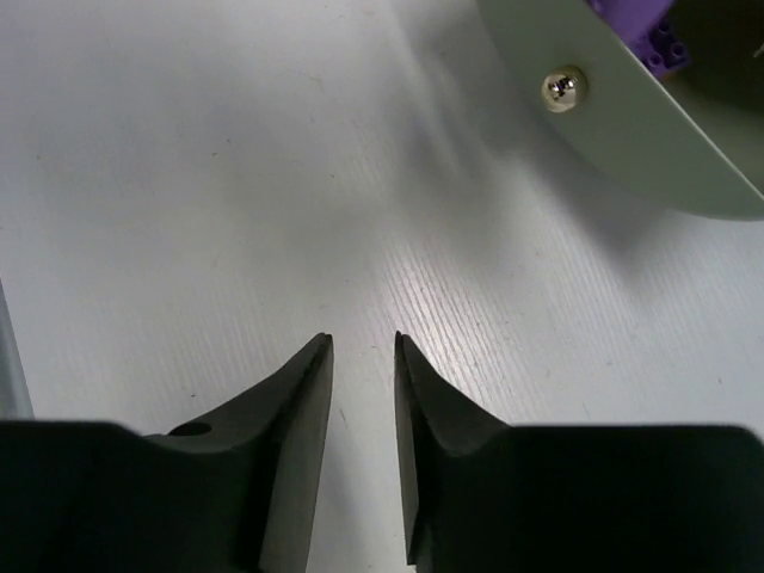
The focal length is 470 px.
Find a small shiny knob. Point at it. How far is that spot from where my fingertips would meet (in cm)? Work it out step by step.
Where the fingertips would meet: at (362, 345), depth ≈ 14.9 cm
Small shiny knob: at (564, 90), depth ≈ 22.8 cm
Forward = object depth - fingertip depth = 22.8 - 14.9 = 7.9 cm
Right of the fingertips ≈ 9.6 cm
Down from the fingertips ≈ -11.7 cm
Straight-line distance = √(forward² + right² + down²) = √(7.9² + 9.6² + (-11.7)²) = 17.1 cm
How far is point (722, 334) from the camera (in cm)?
27.8
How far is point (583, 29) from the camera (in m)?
0.206
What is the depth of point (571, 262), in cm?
28.0
